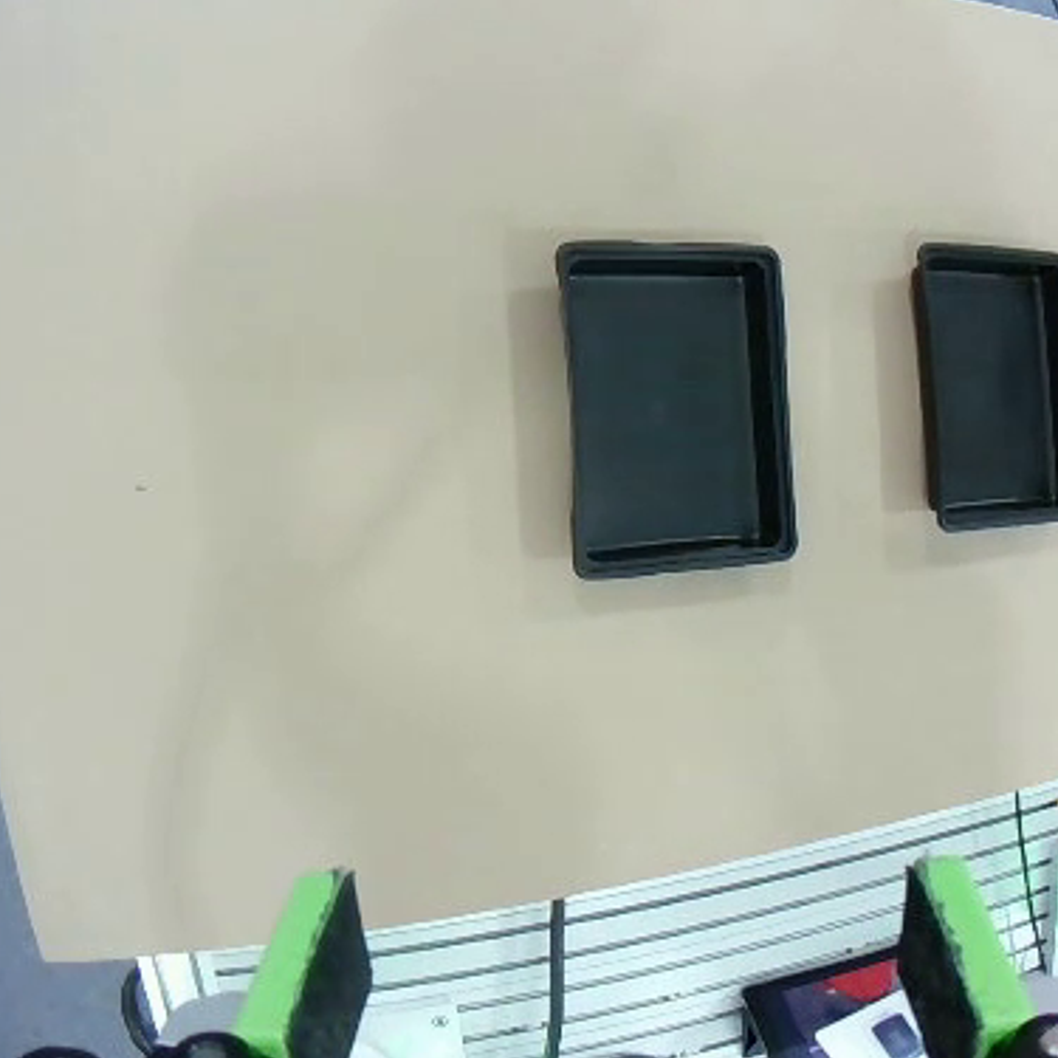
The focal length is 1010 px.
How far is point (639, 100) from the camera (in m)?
0.58
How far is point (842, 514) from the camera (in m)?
0.65
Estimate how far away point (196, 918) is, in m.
0.54
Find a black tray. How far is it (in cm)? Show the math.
Location: (672, 328)
Edge pixels: (667, 247), (685, 568)
Size in pixels = √((685 - 667)² + (568 - 247)²) = 322 px
True size ≈ 19.0 cm
Depth = focal length · true size / size in pixels = 1010 · 19.0 / 322 = 59.6 cm
